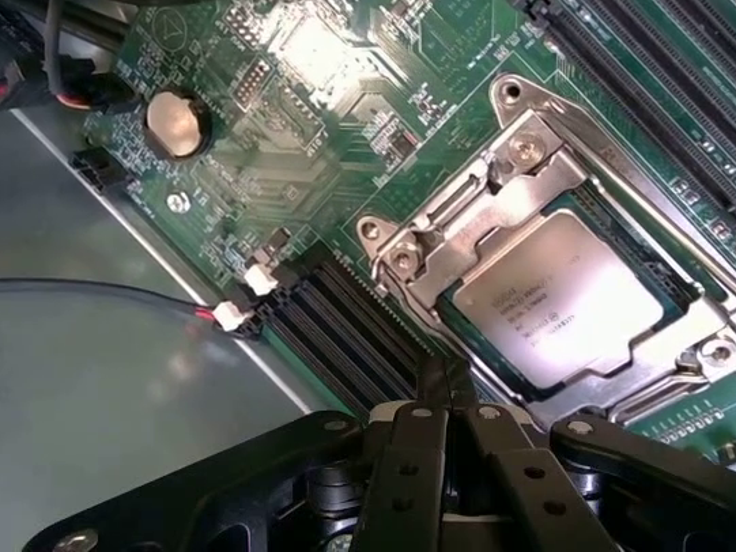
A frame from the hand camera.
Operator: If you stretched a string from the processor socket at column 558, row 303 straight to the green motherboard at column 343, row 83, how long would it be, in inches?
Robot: approx 3.3 inches
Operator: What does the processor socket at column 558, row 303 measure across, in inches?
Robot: The processor socket at column 558, row 303: about 1.7 inches.
